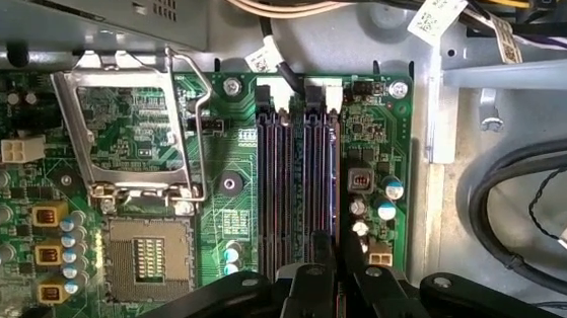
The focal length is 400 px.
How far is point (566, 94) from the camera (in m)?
0.184
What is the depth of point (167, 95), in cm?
15.2
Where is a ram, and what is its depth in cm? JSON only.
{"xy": [331, 180], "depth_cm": 16.3}
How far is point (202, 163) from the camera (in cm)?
16.8
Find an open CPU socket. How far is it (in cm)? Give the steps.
Location: (146, 256)
Edge pixels: (104, 260), (192, 260)
Apparent span = 192 - 104 = 88 px
Actual span ≈ 4.0 cm
Distance = focal length * actual span / apparent span = 400 * 4.0 / 88 = 18.2 cm
